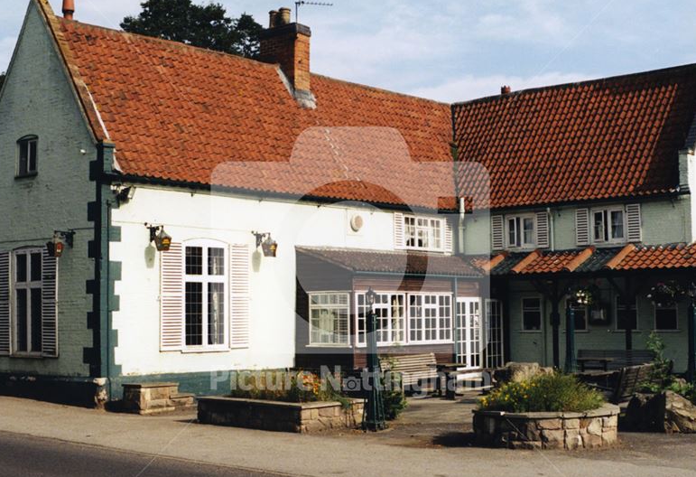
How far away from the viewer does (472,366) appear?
27.5 m

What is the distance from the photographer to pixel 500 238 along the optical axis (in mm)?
29513

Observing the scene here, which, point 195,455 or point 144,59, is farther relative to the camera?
point 144,59

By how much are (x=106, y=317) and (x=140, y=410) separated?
2278mm

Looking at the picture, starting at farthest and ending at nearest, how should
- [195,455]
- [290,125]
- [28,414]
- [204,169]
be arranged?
1. [290,125]
2. [204,169]
3. [28,414]
4. [195,455]

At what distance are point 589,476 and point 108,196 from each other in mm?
12712

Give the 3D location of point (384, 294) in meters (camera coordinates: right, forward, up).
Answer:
(0.94, 24.11, -1.45)

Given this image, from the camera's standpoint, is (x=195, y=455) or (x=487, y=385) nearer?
(x=195, y=455)

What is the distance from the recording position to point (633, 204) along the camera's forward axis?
2700 cm

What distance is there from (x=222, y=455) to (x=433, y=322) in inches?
502

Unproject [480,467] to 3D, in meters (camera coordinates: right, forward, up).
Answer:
(1.80, 12.44, -3.10)

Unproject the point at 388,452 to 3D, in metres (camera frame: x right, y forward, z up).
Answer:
(0.61, 13.90, -3.23)

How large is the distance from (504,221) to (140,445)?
1755 cm

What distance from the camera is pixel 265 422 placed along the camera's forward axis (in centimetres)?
1650

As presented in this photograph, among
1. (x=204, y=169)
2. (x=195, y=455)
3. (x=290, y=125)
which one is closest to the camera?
(x=195, y=455)

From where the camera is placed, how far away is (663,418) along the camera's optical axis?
51.3 ft

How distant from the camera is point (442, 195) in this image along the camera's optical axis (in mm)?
29444

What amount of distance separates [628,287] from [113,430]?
15627 mm

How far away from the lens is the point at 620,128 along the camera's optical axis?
94.1 ft

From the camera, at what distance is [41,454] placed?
1329 cm

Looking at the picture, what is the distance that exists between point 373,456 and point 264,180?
1142 centimetres

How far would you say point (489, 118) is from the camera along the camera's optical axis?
32.4 metres

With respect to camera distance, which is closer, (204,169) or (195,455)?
(195,455)
